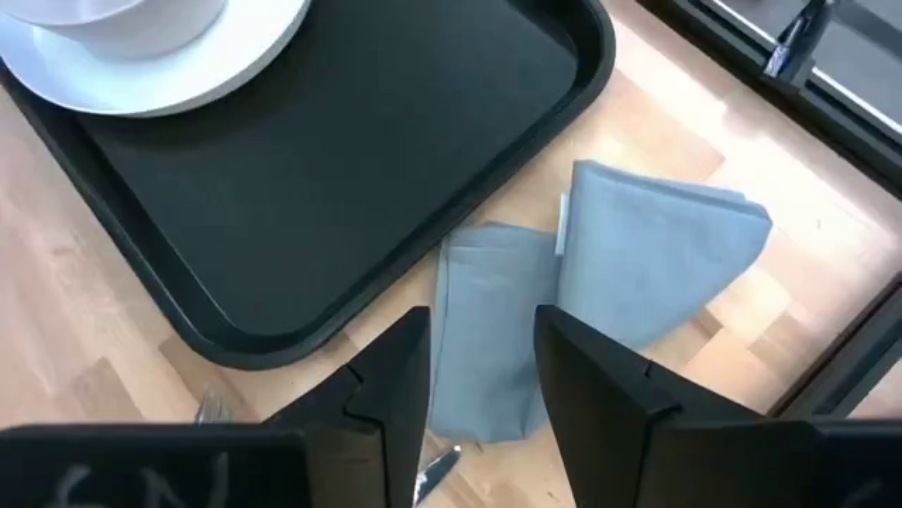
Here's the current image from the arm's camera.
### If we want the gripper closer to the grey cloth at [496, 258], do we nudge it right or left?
right

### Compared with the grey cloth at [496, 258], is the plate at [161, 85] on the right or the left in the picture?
left

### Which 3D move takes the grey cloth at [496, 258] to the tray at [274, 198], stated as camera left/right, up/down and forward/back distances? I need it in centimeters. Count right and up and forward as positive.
-15.2, +4.2, +3.0

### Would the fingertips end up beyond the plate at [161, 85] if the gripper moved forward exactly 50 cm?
Yes

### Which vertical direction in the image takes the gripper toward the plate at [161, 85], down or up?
up

